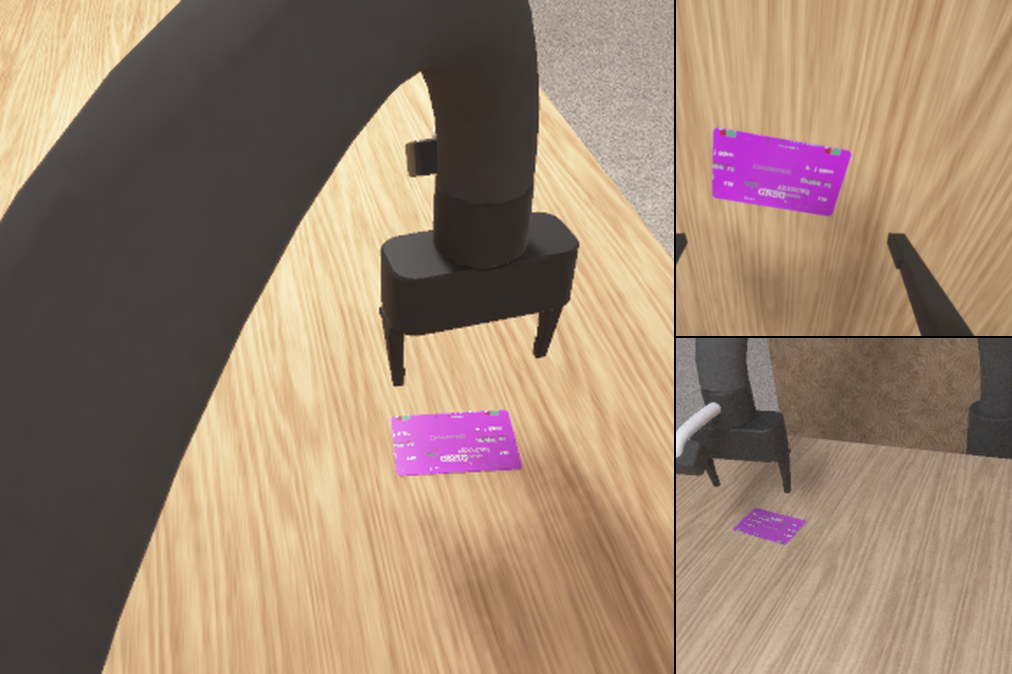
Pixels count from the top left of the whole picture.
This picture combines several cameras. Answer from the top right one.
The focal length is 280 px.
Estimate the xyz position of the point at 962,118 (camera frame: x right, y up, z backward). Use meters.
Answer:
(0.066, 0.028, -0.173)

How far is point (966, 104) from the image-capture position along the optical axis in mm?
169

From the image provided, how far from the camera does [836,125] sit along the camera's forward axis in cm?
16.5

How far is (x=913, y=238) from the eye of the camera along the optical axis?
220mm

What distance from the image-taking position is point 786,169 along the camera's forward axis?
0.176m

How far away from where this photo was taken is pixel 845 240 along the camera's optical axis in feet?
0.706

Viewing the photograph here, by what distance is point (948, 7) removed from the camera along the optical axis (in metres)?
0.142

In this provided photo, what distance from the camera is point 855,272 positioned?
235 millimetres

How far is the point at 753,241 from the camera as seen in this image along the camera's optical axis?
207mm

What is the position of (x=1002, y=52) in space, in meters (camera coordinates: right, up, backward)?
(0.078, 0.058, -0.156)

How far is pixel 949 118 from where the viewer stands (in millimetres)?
172
